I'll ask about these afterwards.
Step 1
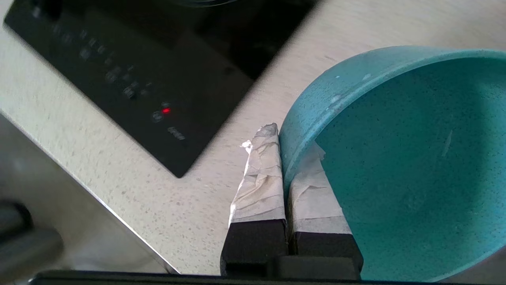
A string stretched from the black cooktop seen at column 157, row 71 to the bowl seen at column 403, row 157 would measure eleven inches.
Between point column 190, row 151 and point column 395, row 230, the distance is nine inches.
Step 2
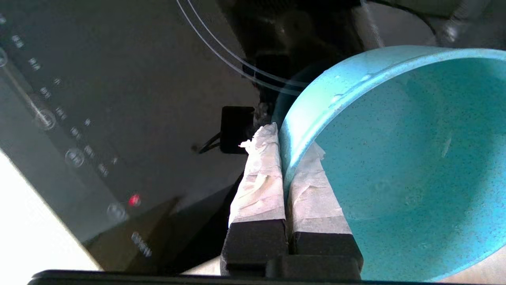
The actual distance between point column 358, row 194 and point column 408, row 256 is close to two inches.
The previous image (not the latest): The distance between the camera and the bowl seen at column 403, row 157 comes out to seven inches.
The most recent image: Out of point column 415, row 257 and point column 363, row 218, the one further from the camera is point column 363, row 218.
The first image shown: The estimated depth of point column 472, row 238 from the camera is six inches.
